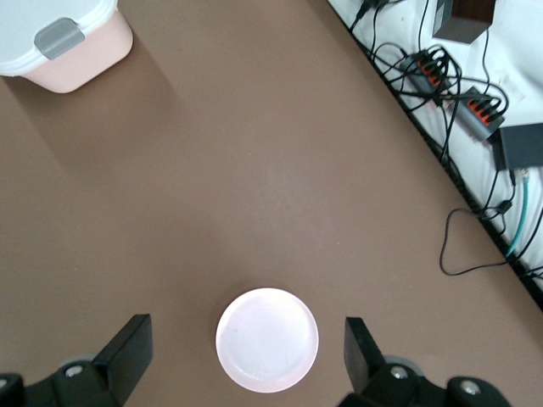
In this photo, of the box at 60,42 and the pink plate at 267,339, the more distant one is the pink plate.
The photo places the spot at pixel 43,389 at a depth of 10cm.
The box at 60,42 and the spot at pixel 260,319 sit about 55cm from each other.
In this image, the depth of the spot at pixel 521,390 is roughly 62cm.
